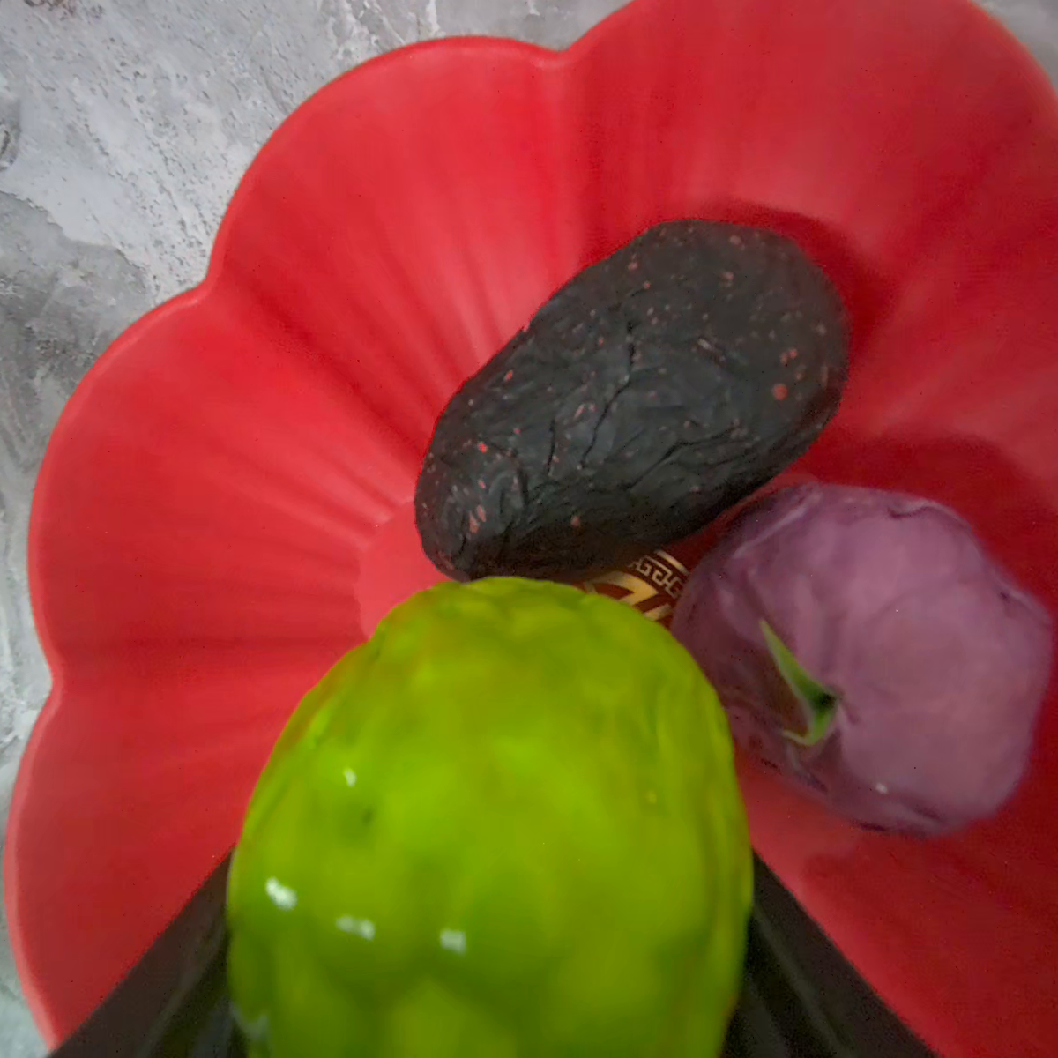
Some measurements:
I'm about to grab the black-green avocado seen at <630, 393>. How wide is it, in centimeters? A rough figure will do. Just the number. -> 5
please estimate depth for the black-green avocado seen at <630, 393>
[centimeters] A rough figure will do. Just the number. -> 10
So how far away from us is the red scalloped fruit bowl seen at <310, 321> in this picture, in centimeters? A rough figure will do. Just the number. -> 14
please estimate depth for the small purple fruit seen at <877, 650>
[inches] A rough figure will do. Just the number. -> 4
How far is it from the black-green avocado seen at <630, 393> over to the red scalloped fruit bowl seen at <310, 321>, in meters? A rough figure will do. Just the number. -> 0.08
